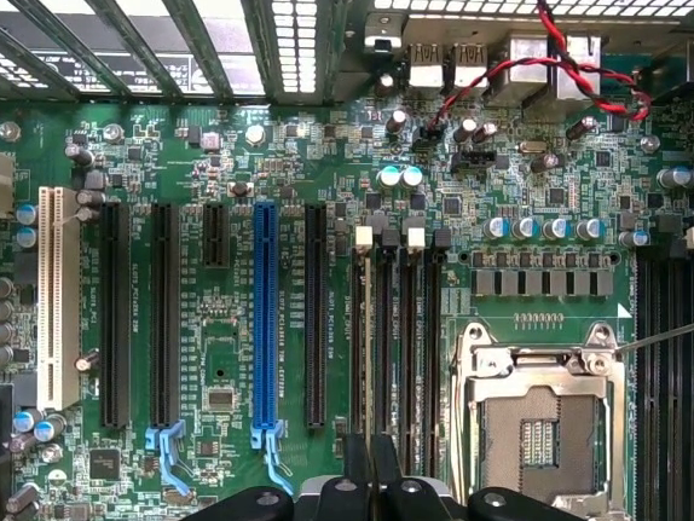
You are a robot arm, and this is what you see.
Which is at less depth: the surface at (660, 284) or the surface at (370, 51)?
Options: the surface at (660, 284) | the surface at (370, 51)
the surface at (370, 51)
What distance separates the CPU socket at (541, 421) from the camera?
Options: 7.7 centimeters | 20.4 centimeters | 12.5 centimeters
20.4 centimeters
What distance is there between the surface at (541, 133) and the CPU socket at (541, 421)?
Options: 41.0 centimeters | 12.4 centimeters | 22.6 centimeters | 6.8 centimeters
12.4 centimeters
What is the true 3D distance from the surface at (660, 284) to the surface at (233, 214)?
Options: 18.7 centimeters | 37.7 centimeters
18.7 centimeters
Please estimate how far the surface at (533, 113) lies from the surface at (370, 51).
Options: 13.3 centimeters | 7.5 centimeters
7.5 centimeters
